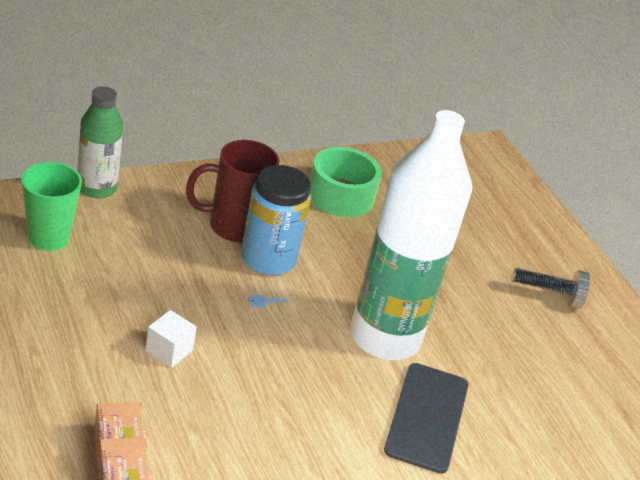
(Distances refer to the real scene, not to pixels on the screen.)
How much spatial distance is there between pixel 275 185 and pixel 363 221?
0.711 ft

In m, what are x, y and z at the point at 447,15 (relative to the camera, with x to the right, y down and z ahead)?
(0.390, -0.686, 3.690)

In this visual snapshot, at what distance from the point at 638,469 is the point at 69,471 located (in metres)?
0.620

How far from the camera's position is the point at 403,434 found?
1308 millimetres

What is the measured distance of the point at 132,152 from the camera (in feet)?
9.407

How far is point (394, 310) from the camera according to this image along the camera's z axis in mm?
1357

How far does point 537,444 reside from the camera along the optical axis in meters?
1.344

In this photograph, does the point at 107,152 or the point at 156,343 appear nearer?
the point at 156,343

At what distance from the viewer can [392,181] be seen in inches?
50.61

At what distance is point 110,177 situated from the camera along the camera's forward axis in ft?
4.998

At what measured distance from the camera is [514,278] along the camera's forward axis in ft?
4.996

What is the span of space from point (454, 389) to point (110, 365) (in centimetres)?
38.8

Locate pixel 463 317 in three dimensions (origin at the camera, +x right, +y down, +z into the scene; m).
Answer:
(0.177, 0.095, 1.487)

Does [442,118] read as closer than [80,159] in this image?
Yes

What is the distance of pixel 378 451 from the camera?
4.245ft

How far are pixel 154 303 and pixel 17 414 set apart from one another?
0.228 m

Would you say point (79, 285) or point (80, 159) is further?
point (80, 159)

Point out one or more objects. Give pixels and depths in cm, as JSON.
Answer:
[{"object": "bottle", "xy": [413, 243], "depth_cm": 129.5}]
